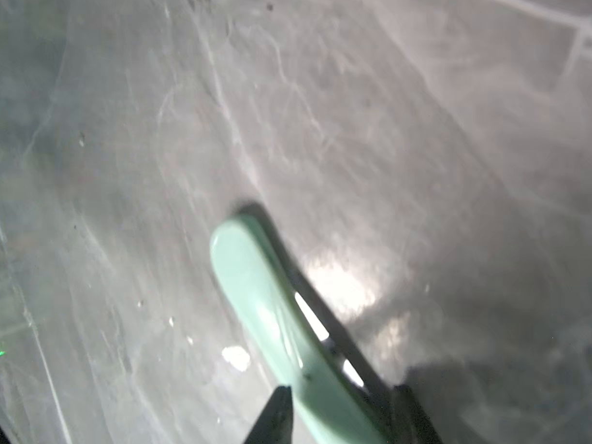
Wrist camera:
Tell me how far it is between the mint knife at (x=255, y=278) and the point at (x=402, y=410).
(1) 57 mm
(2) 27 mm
1
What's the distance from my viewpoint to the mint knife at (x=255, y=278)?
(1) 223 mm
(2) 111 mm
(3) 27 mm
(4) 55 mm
2
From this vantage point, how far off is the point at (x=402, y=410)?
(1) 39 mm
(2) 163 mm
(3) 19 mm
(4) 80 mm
4
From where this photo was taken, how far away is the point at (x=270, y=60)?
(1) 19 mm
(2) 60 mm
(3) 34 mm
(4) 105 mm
4
